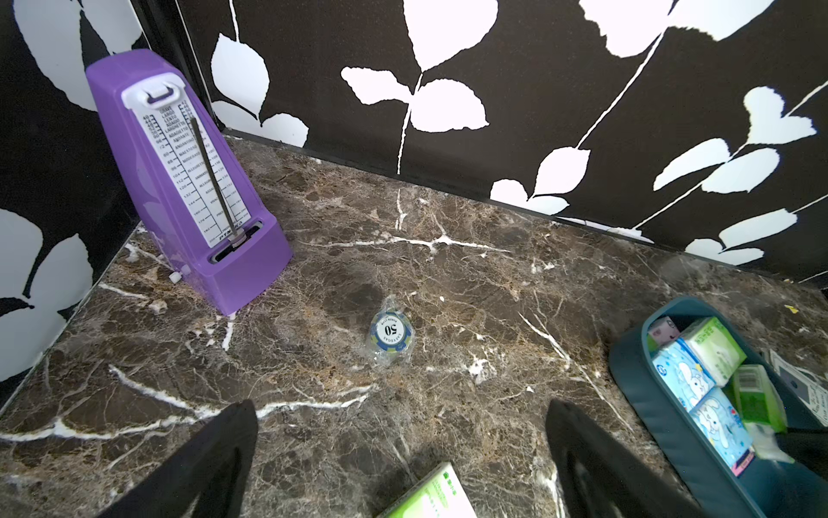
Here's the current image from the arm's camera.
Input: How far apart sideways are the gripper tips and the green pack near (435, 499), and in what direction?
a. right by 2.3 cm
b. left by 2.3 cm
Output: a.
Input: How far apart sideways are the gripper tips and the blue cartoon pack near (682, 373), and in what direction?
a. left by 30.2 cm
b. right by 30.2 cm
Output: b.
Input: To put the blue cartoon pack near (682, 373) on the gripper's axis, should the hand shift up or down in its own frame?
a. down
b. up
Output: a.
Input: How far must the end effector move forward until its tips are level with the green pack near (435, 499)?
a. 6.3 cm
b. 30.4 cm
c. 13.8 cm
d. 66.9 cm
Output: a.
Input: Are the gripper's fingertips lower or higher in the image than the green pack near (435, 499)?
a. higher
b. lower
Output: a.
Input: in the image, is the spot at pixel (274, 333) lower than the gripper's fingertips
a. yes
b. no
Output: b.
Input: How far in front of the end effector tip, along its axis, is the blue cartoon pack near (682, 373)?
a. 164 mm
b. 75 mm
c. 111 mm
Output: a.
